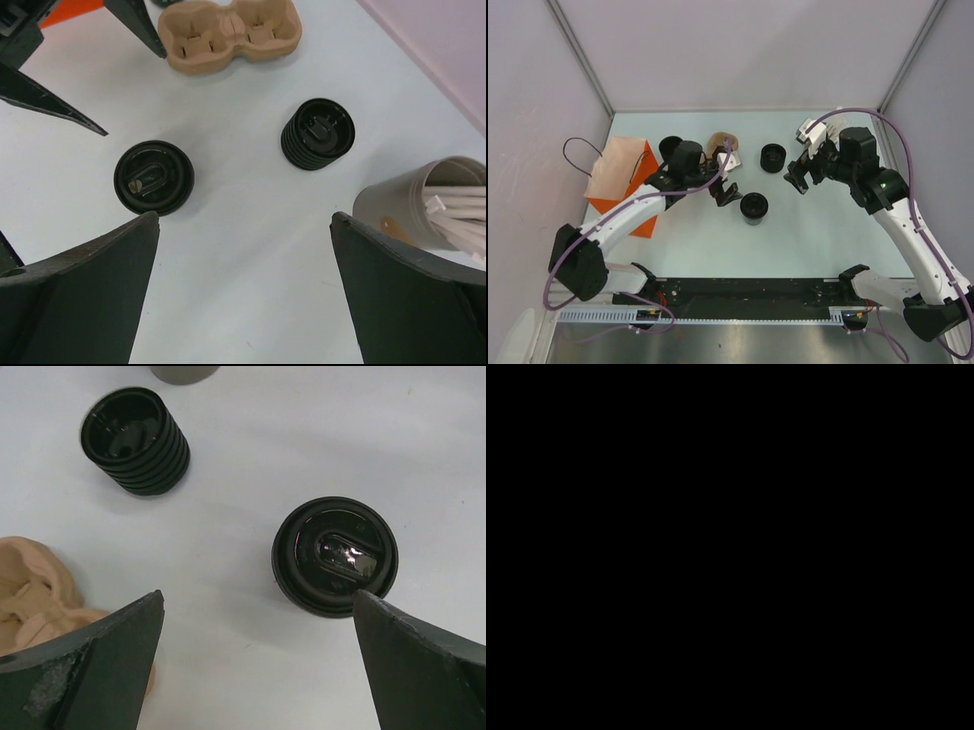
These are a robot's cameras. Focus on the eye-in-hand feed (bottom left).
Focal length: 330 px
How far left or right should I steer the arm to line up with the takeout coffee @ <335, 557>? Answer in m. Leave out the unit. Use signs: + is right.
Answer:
0.053
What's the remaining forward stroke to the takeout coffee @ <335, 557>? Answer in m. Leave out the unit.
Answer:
0.062
